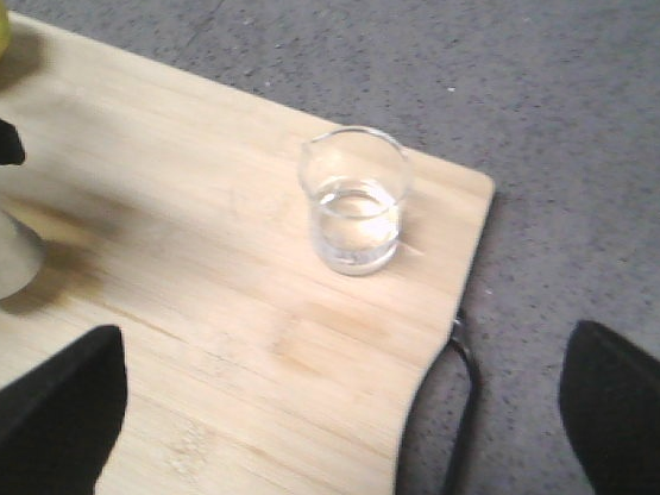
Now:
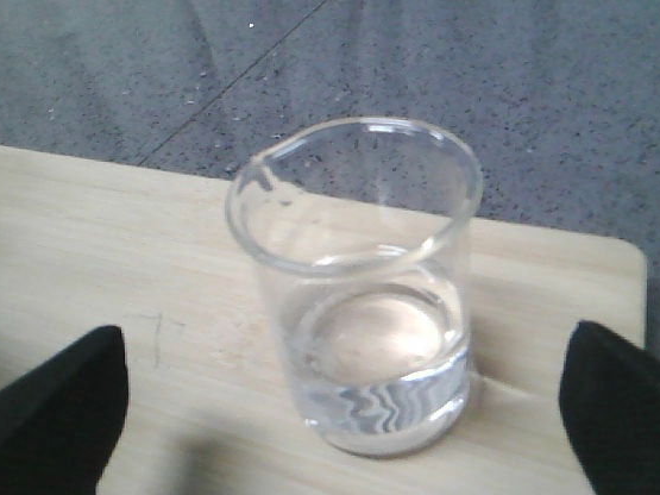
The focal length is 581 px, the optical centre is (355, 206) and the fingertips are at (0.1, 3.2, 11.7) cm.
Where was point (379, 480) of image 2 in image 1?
[350, 284]
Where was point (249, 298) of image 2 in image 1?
[280, 185]
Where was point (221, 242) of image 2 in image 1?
[258, 145]
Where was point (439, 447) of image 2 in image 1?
[379, 274]
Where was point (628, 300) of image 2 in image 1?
[479, 210]
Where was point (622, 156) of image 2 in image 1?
[506, 103]
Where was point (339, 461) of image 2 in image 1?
[333, 275]
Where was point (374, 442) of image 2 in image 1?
[348, 268]
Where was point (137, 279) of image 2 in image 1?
[210, 164]
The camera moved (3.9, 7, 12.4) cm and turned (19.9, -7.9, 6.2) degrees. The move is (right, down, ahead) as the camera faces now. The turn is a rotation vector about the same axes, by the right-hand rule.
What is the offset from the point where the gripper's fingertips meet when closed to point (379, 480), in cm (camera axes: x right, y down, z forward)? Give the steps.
Same point in image 1: (350, 284)
Lens distortion: small
With the camera's turn undone = (350, 284) rotated by (-19.9, 7.9, -6.2) degrees = (457, 506)
Disparity in x = 457 - 379 = 78 px
Pixels from centre = 457 - 355 = 102 px
Depth = (focal length · move right - pixels from centre · move ahead) / disparity = (581 · 3.9 - 102 · 12.4) / 78 = (2265.9 - 1264.8) / 78 = 1001.1 / 78 = 12.8 cm
Right of the camera = (x - centre x) · depth / focal length = (379 - 355) · 12.8 / 581 = 0.5 cm
Down from the camera = (y - centre y) · depth / focal length = (480 - 206) · 12.8 / 581 = 6.0 cm
Offset = (right, down, depth) - fingertips = (0.5, 6.0, 12.8) - (0.1, 3.2, 11.7) = (0.4, 2.8, 1.1) cm
Between the fingers? no
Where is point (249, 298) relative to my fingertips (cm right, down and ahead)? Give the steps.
Same point in image 1: (280, 185)
Lens distortion: small
With the camera's turn undone = (280, 185) rotated by (-19.9, 7.9, -6.2) degrees = (369, 396)
Disparity in x = 369 - 249 = 120 px
Pixels from centre = 369 - 355 = 14 px
Depth = (focal length · move right - pixels from centre · move ahead) / disparity = (581 · 3.9 - 14 · 12.4) / 120 = (2265.9 - 173.6) / 120 = 2092.3 / 120 = 17.4 cm
Right of the camera = (x - centre x) · depth / focal length = (249 - 355) · 17.4 / 581 = -3.2 cm
Down from the camera = (y - centre y) · depth / focal length = (298 - 206) · 17.4 / 581 = 2.8 cm
Offset = (right, down, depth) - fingertips = (-3.2, 2.8, 17.4) - (0.1, 3.2, 11.7) = (-3.3, -0.4, 5.7) cm
Between the fingers? no
